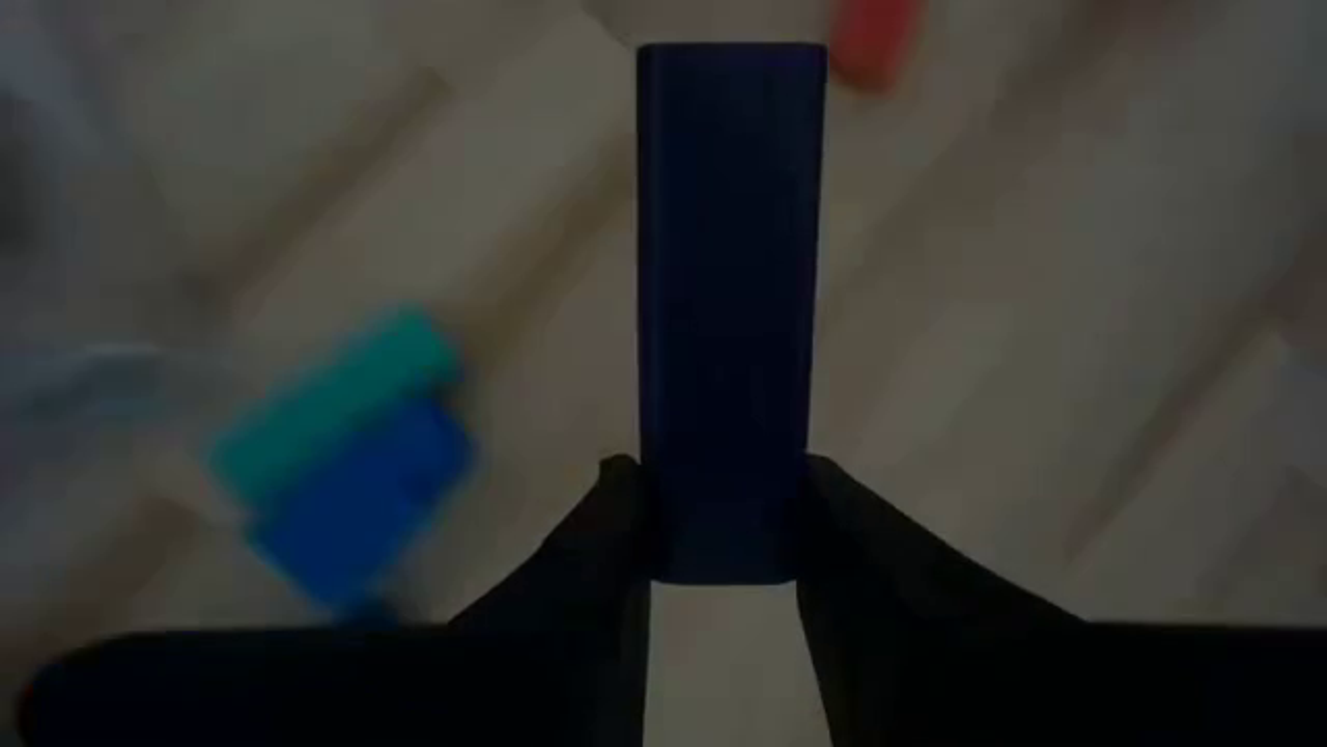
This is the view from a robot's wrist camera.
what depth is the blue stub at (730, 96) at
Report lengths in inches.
Approximately 3.3 in.
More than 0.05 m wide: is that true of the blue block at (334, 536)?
no
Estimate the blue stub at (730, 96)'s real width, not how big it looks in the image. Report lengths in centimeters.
Somewhere near 2.3 cm.
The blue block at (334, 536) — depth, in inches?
Depth: 7.4 in.
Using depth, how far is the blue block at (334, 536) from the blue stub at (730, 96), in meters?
That's roughly 0.165 m.
